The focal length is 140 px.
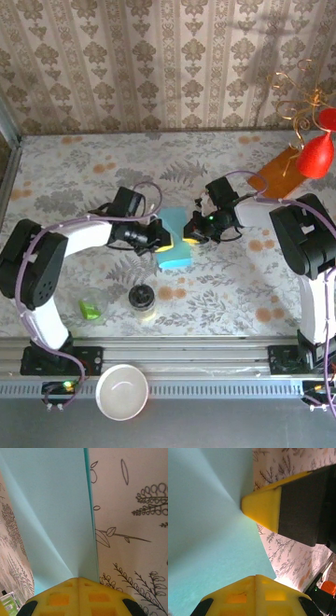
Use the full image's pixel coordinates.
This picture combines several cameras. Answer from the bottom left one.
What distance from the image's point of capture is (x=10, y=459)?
99mm

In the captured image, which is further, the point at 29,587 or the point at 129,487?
the point at 29,587

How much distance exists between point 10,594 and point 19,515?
0.912 feet

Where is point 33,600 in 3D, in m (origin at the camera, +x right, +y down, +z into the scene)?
(-0.024, 0.032, 0.062)

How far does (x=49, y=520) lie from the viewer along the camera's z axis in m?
0.091

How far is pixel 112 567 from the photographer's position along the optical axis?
0.222 ft

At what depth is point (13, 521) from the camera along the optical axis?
14.4cm

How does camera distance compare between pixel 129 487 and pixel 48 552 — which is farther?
pixel 48 552

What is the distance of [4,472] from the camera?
0.381ft

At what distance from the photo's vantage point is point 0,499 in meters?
0.151

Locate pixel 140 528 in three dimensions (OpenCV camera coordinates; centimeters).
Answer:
(2.1, -0.1, 5.1)

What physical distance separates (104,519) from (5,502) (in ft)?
0.419

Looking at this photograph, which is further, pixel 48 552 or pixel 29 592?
pixel 29 592

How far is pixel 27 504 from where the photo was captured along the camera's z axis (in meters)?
0.105

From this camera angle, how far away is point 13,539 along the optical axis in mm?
169

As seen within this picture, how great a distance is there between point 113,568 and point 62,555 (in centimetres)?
4.2

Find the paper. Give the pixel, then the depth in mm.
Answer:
(52,507), 83 mm
